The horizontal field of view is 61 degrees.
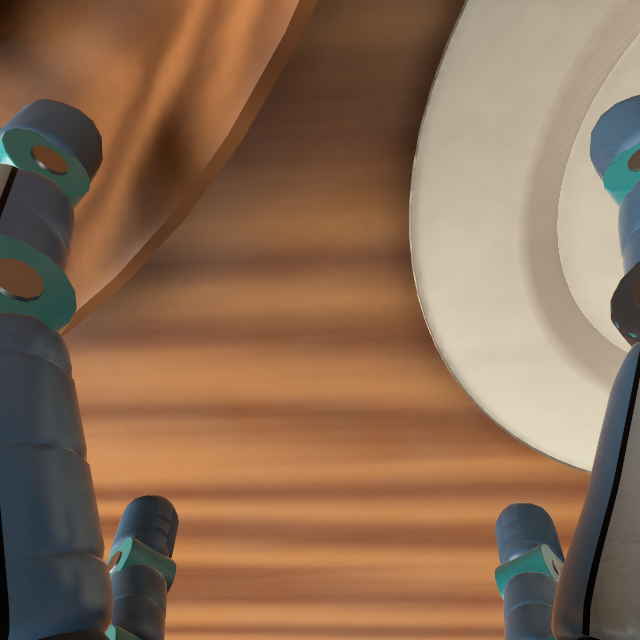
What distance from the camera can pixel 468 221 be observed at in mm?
175

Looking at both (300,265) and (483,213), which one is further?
(300,265)

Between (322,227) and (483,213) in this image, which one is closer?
(483,213)

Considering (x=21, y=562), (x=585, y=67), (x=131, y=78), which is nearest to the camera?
(x=21, y=562)

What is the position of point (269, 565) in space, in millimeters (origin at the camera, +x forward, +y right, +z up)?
(299, -28, -135)

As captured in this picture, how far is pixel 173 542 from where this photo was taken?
145 mm

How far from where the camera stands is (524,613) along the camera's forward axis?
0.12 m

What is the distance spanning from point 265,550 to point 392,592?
0.08m

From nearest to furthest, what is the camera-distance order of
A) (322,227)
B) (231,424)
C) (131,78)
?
(131,78)
(322,227)
(231,424)

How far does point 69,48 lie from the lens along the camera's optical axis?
0.14 metres

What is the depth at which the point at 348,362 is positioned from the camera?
0.742 feet

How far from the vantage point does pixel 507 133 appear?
162 mm

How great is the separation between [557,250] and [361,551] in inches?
7.43

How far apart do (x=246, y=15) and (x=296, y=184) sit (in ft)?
0.32

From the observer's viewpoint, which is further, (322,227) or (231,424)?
(231,424)

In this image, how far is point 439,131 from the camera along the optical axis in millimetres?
160

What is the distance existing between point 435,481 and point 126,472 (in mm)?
150

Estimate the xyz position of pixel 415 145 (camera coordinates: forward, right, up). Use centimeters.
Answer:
(18.0, 3.2, 5.8)

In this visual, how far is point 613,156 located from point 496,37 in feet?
0.26

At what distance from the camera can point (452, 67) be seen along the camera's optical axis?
0.495 feet

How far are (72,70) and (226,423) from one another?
15.4 centimetres

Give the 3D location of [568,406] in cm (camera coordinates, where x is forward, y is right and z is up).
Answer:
(21.4, 9.8, -3.4)

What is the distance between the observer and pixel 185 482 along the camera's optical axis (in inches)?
10.49
